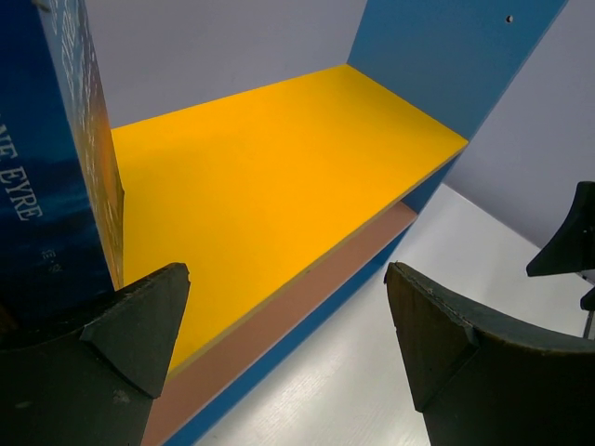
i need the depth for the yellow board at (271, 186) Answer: 30.4 cm
